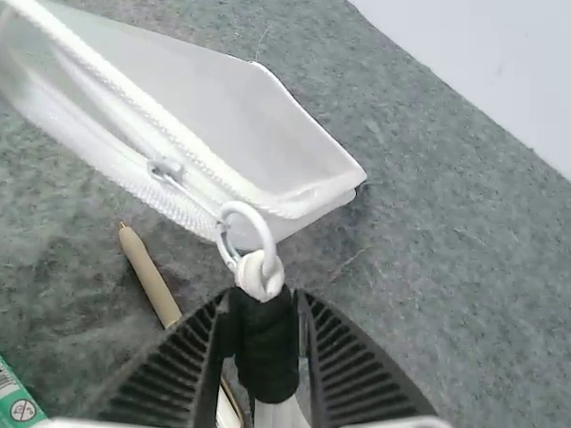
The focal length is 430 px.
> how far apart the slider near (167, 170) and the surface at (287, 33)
360 mm.
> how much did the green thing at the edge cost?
can't tell its price from the photo.
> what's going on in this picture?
a black gripper is holding a dark pull with a white loop next to a whitish see-through item with white edging, with a tan pen-like stick and part of something green on a mottled grey surface.
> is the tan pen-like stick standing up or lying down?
lying down
